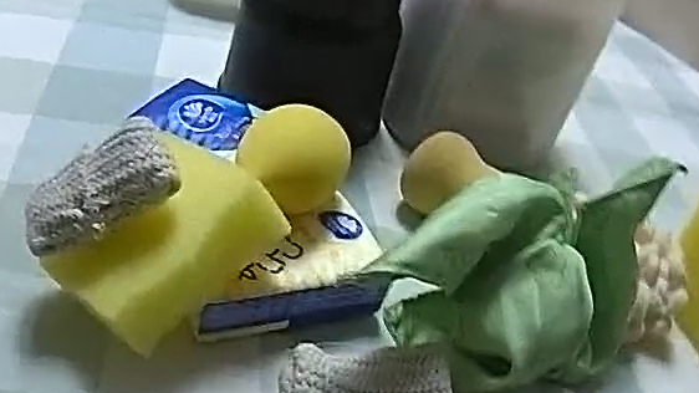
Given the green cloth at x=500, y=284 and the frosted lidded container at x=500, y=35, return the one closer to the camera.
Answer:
The green cloth is closer to the camera.
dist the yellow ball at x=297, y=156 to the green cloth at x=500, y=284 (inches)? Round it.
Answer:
~3 inches
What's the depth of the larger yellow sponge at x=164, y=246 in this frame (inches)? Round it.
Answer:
9 inches.
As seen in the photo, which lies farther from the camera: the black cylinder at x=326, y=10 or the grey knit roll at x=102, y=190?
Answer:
The black cylinder is further away.
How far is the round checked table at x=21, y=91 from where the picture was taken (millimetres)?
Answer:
The camera is 370 millimetres from the round checked table at x=21, y=91.
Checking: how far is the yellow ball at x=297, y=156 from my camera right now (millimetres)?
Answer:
268 millimetres.
